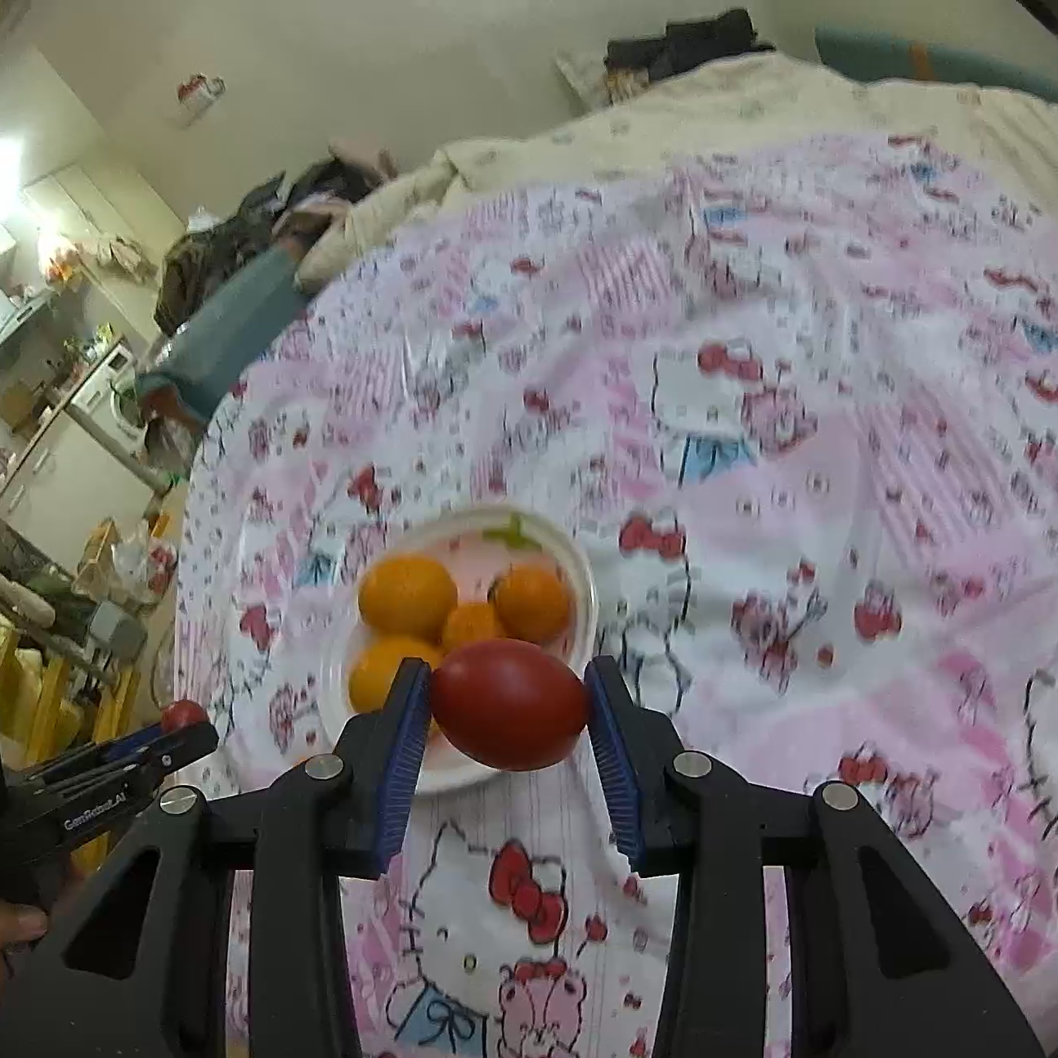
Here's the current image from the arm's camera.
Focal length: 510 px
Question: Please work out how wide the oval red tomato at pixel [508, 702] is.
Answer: 1.4 in

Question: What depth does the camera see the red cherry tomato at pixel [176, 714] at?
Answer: 8.7 in

